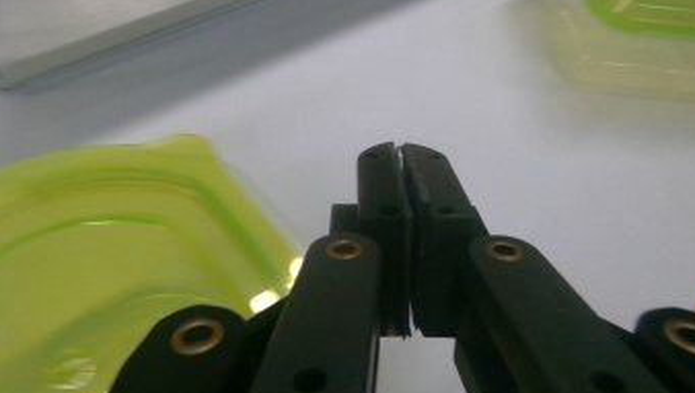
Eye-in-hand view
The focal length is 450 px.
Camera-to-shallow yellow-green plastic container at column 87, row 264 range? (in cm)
16.4

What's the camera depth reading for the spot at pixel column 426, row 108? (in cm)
22.2

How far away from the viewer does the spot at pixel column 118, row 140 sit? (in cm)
19.3

